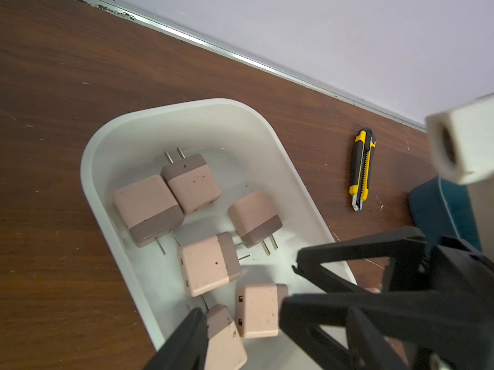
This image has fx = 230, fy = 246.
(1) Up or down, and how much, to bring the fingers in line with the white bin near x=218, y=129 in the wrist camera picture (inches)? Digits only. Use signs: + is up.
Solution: 0.8
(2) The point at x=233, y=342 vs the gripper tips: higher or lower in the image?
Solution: lower
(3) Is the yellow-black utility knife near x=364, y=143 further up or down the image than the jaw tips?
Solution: up
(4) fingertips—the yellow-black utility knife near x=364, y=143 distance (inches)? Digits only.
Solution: 14.2
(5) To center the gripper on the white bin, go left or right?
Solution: left
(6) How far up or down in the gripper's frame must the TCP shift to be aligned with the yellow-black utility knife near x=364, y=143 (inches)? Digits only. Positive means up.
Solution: -1.6
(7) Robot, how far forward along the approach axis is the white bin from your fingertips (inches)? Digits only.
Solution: 7.3
